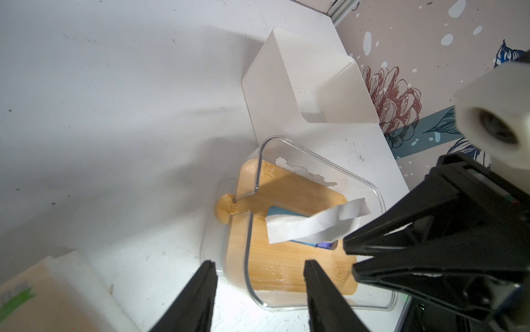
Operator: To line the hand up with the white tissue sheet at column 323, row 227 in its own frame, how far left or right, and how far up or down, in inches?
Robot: Shift 1.9 inches right and 0.9 inches down.
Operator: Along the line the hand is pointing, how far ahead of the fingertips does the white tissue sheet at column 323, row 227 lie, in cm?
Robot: The white tissue sheet at column 323, row 227 is 4.9 centimetres ahead.
